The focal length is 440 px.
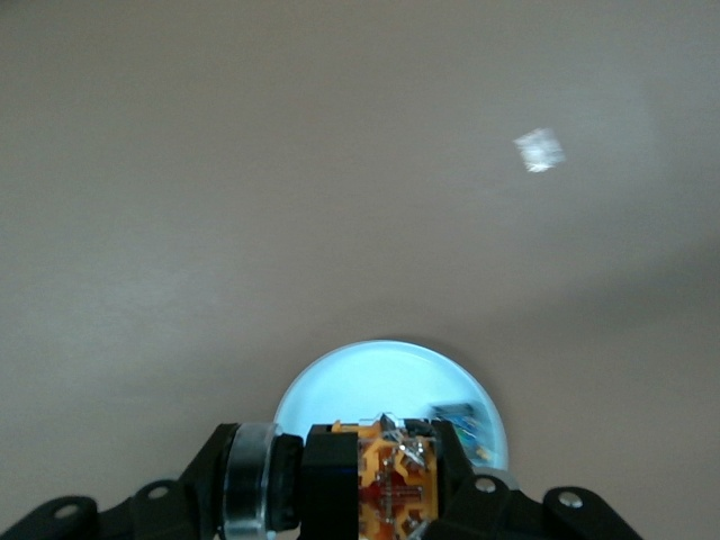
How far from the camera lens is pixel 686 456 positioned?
1.134 feet

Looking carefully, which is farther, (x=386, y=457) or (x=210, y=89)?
(x=210, y=89)

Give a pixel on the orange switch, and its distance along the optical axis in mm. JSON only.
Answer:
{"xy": [393, 489], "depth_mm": 132}

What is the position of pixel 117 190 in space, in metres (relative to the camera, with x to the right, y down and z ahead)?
(-0.210, -0.072, 0.370)

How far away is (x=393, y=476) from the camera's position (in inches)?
5.24

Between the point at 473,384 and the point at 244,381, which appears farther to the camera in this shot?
the point at 244,381

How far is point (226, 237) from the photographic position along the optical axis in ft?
1.197

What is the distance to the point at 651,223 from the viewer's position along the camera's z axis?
0.342 m

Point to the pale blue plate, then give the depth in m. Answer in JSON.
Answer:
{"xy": [360, 377], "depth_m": 0.357}

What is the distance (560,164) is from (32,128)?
446 mm

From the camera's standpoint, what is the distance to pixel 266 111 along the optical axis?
0.359m

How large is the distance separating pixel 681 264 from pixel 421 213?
0.209 meters

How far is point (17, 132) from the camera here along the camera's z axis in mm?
375

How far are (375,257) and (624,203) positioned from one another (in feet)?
0.664

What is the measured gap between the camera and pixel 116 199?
0.370 meters

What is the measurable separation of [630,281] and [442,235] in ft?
0.503

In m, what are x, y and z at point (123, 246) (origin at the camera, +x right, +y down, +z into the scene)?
(-0.206, -0.024, 0.371)

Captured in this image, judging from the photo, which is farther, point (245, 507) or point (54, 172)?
point (54, 172)

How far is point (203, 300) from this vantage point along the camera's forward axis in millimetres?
368
